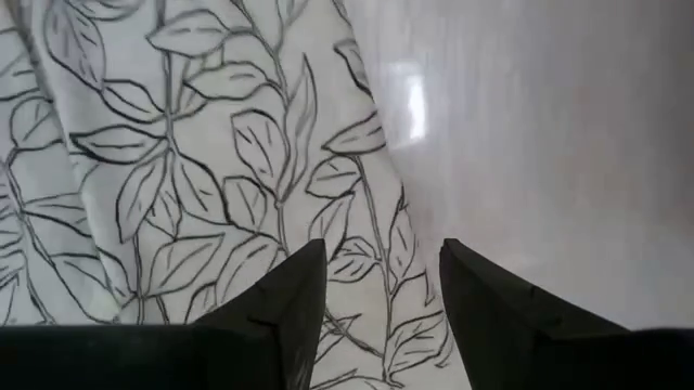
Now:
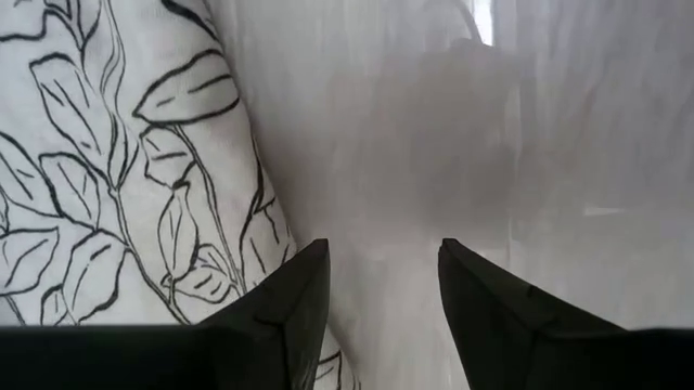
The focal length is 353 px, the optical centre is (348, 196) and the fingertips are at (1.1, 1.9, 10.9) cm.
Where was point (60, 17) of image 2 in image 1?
[274, 88]
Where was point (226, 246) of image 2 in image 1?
[377, 233]
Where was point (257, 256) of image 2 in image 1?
[402, 238]
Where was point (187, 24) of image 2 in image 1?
[366, 96]
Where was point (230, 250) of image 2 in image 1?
[381, 236]
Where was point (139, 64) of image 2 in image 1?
[335, 117]
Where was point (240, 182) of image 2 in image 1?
[393, 189]
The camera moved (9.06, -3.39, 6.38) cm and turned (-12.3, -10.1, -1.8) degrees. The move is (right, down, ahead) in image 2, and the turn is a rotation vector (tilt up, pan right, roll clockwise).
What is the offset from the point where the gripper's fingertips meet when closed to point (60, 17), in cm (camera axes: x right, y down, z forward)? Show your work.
In image 1: (274, 88)
Lens distortion: small
With the camera's turn undone = (274, 88) rotated by (12.3, 10.1, 1.8) degrees = (338, 0)
Parallax in x = 338 − 60 = 278 px
Pixels from centre = 338 − 348 = -10 px
Depth = (focal length × move right − pixels from centre × move ahead) ÷ parallax = (353 × 9.06 − (-10) × 6.38) ÷ 278 = (3198.18 − (-63.8)) ÷ 278 = 3261.98 ÷ 278 = 11.7 cm
Right of the camera ≈ -9.7 cm
Down from the camera ≈ -6.0 cm
From the fingertips = (right, down, depth) − fingertips = (-9.7, -6.0, 11.7) − (1.1, 1.9, 10.9) = (-10.8, -7.9, 0.8) cm
Would closing now pinch that exact spot? no
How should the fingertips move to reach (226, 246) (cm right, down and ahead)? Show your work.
In image 1: (377, 233)
Lens distortion: small
With the camera's turn undone = (377, 233) rotated by (12.3, 10.1, 1.8) degrees = (441, 159)
Parallax in x = 441 − 226 = 215 px
Pixels from centre = 441 − 348 = 93 px
Depth = (focal length × move right − pixels from centre × move ahead) ÷ parallax = (353 × 9.06 − 93 × 6.38) ÷ 215 = (3198.18 − 593.34) ÷ 215 = 2604.84 ÷ 215 = 12.1 cm
Right of the camera = (x − centre x) × depth ÷ focal length = (226 − 348) × 12.1 ÷ 353 = -4.2 cm
Down from the camera = (y − centre y) × depth ÷ focal length = (246 − 196) × 12.1 ÷ 353 = 1.7 cm
From the fingertips = (right, down, depth) − fingertips = (-4.2, 1.7, 12.1) − (1.1, 1.9, 10.9) = (-5.3, -0.2, 1.2) cm
Would closing now pinch that exact spot? no
